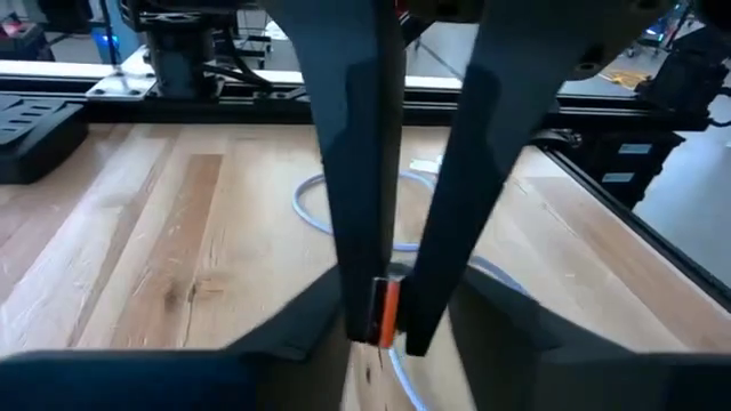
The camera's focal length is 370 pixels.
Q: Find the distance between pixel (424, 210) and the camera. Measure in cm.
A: 28.2 cm
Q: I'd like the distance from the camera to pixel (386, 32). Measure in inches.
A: 2.5 in
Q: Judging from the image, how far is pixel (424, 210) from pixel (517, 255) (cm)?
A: 7.3 cm
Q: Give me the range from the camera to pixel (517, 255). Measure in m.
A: 0.250 m
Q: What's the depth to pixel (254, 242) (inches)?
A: 9.3 in
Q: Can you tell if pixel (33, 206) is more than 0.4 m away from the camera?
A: nope
